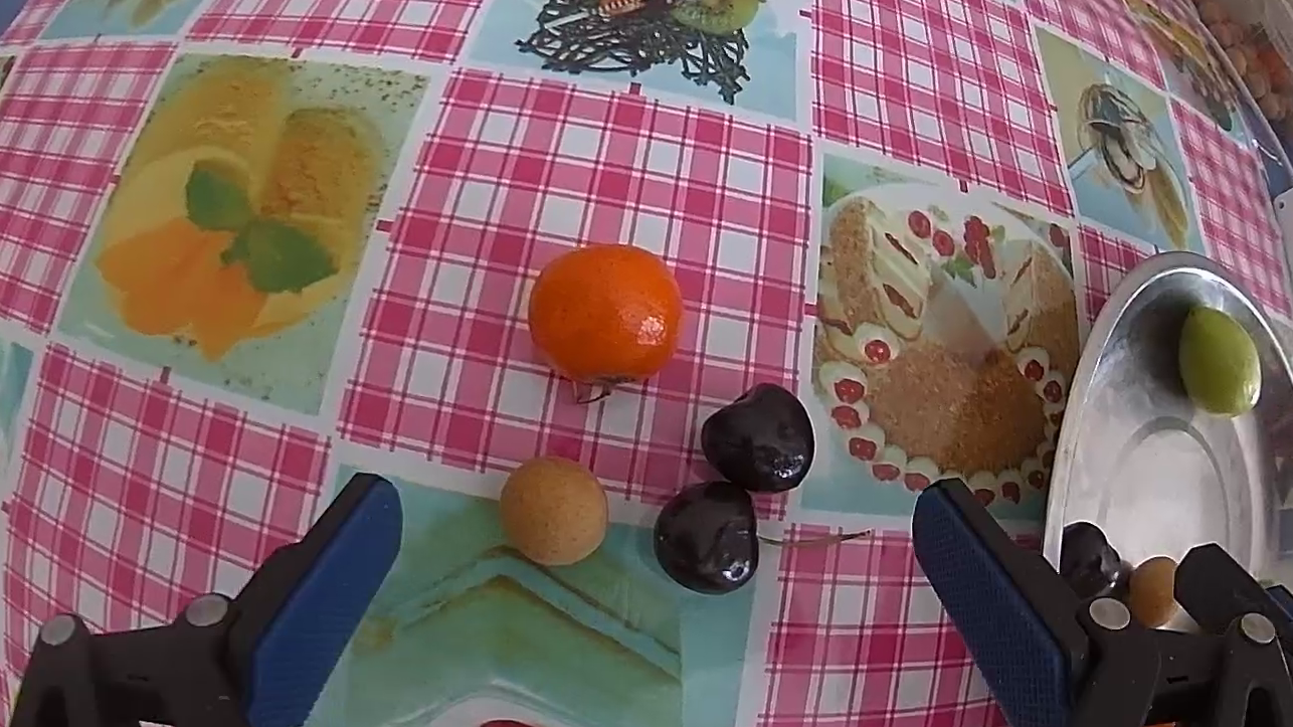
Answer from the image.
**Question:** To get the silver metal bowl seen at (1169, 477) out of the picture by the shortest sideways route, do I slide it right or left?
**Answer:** right

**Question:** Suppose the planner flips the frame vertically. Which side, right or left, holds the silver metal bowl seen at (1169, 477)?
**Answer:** right

